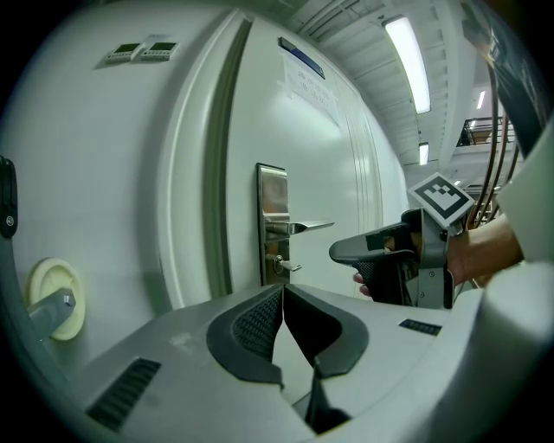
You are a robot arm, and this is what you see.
Q1. depth from camera for the spot at pixel (183, 205)
Measure in meters. Tell me briefly.
A1. Roughly 0.178 metres.

Q2. depth from camera for the small key seen at (289, 267)
Measure in meters. Tell me briefly.
A2. Roughly 0.268 metres.

Q3. depth from camera for the spot at pixel (280, 254)
Measure in meters. Tell me briefly.
A3. Roughly 0.261 metres.

Q4. depth from camera for the spot at pixel (179, 222)
Measure in meters. Tell me briefly.
A4. Roughly 0.175 metres.

